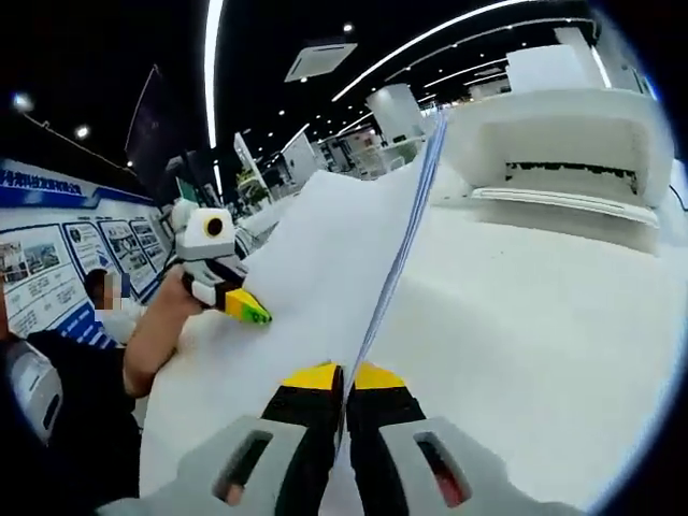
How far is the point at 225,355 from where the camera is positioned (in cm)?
24.2

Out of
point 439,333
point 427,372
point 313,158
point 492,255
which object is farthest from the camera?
point 313,158

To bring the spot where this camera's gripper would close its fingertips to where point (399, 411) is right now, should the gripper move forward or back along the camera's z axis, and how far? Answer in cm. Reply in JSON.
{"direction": "back", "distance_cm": 6.1}

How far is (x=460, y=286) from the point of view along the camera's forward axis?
0.18 metres

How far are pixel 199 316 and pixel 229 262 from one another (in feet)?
0.84

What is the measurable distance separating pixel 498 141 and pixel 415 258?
223 millimetres

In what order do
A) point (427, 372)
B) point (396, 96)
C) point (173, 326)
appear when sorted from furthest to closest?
1. point (396, 96)
2. point (173, 326)
3. point (427, 372)

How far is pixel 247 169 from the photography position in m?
3.25

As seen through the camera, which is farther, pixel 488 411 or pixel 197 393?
pixel 197 393

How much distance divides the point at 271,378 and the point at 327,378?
0.395 feet

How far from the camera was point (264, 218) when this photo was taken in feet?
6.76

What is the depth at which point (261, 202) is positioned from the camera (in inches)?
125.19

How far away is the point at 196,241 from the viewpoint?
9.17 inches

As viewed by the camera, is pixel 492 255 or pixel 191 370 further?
pixel 191 370

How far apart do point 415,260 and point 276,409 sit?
0.22 meters

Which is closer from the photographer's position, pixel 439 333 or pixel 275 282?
pixel 439 333

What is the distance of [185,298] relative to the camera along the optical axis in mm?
265

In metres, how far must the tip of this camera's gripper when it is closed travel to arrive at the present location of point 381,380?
0.04

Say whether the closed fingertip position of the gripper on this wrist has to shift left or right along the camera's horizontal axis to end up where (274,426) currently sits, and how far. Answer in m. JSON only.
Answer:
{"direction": "left", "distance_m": 0.032}

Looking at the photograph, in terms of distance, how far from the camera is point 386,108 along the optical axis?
4.98 m

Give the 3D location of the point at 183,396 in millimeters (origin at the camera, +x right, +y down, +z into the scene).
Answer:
(-200, 169, 193)

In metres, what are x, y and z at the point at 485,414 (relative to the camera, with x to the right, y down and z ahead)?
(0.076, 0.082, 0.083)

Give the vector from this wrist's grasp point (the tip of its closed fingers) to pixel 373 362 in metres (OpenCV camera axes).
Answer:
(0.011, 0.019, 0.027)

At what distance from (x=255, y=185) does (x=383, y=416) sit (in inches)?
144.32

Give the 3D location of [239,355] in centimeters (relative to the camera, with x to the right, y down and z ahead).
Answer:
(-12.2, 11.0, 23.0)

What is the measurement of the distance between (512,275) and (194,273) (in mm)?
322

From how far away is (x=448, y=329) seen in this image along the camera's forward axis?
148 mm
